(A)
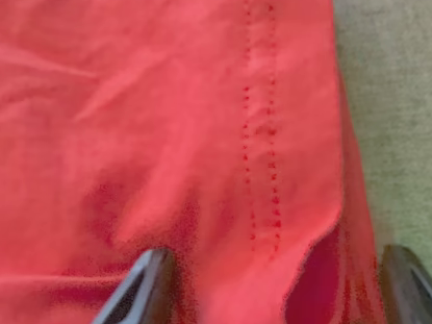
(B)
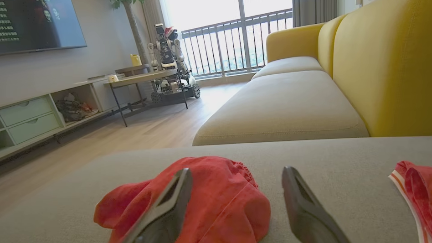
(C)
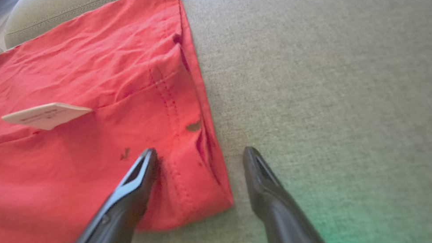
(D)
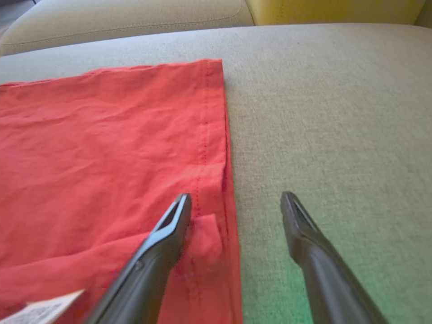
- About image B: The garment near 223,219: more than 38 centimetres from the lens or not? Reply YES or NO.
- NO
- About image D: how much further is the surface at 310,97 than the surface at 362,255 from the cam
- 6.9 centimetres more distance.
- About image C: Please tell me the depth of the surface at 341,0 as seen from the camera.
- I'd say 15.7 centimetres.
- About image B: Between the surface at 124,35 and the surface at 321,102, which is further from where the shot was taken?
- The surface at 124,35 is farther.
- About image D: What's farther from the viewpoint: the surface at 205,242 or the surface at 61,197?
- The surface at 61,197 is farther.
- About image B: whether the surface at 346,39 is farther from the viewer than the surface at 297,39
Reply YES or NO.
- NO
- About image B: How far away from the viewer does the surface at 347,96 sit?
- Depth: 87.6 centimetres.
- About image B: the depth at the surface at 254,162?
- Looks like 41.6 centimetres.
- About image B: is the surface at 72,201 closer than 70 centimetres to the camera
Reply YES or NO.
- YES
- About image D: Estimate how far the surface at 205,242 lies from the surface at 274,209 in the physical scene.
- It's about 4.4 centimetres.
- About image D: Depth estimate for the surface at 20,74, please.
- 23.4 centimetres or so.
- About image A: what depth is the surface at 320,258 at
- 9.8 centimetres, roughly.
